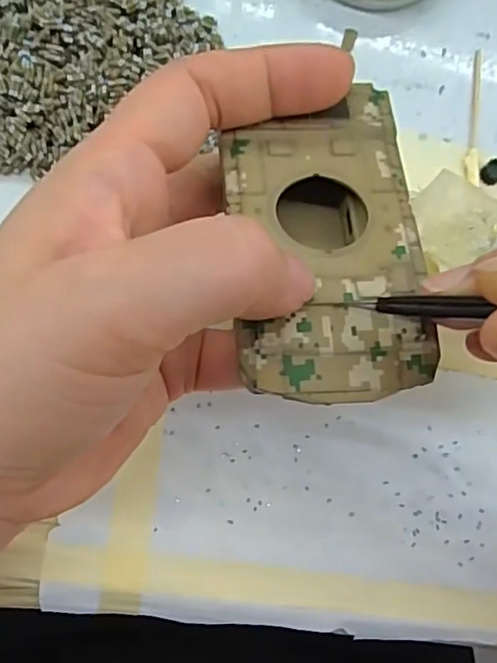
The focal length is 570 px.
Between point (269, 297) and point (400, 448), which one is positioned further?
point (400, 448)

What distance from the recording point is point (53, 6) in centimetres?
23.2

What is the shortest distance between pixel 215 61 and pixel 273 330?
0.070m

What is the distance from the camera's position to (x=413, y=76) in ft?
0.859

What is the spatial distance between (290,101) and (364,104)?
27 mm

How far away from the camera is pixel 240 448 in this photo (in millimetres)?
213

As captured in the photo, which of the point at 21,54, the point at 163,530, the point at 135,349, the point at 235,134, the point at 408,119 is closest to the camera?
the point at 135,349

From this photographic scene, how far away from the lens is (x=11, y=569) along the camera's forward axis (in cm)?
18.7

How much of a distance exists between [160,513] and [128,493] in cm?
1.4

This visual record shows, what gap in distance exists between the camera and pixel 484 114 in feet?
0.870

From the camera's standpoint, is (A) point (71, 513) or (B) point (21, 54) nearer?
(A) point (71, 513)

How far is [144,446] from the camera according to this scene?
0.205 meters

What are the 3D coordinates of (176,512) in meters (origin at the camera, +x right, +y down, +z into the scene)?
(-0.027, 0.068, 0.202)

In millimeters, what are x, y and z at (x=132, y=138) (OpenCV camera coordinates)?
(-28, -43, 146)

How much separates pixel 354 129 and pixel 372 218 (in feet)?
0.102

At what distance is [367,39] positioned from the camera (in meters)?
0.261

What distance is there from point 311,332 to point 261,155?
0.184 ft

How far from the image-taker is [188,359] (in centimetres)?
16.9

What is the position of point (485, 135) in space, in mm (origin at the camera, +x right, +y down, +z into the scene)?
(96, -75, 262)

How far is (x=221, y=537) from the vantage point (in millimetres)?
203

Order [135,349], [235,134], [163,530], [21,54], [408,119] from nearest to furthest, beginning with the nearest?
[135,349] → [235,134] → [163,530] → [21,54] → [408,119]

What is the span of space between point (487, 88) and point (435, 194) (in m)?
0.093
